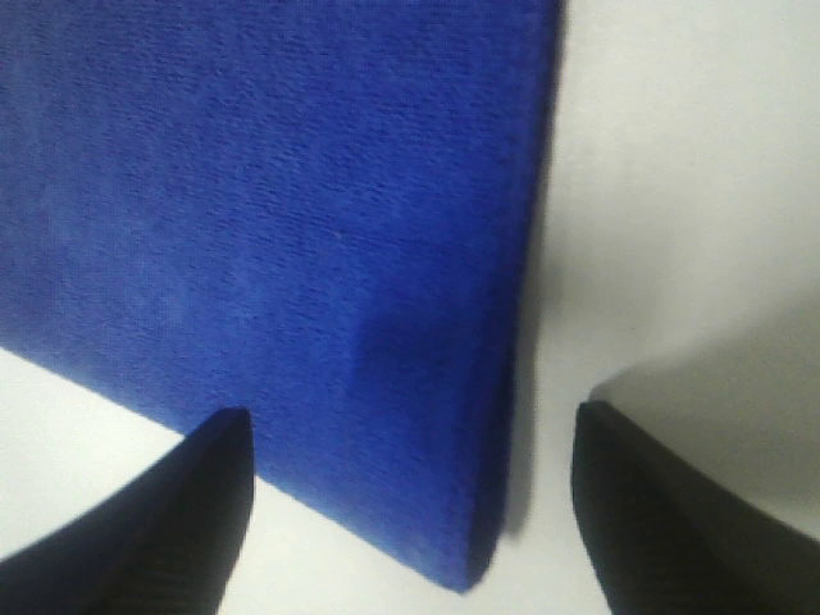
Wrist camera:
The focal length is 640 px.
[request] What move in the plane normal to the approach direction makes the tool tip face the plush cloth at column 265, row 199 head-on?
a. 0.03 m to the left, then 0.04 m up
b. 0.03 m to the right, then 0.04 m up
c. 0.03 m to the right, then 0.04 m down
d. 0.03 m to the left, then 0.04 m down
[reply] a. 0.03 m to the left, then 0.04 m up
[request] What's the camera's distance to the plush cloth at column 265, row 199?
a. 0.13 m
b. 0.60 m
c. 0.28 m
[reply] a. 0.13 m
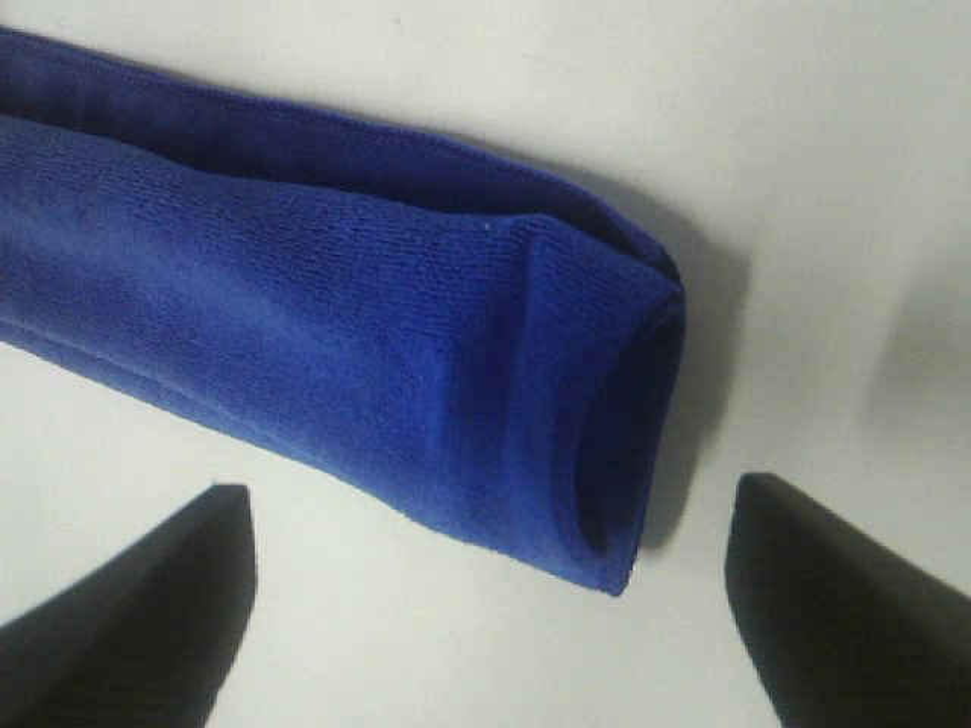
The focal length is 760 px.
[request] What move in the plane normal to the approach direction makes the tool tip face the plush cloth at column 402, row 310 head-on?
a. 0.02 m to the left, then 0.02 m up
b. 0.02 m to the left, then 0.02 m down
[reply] a. 0.02 m to the left, then 0.02 m up
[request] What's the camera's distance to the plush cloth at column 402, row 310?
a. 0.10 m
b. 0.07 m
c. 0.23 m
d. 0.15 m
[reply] d. 0.15 m
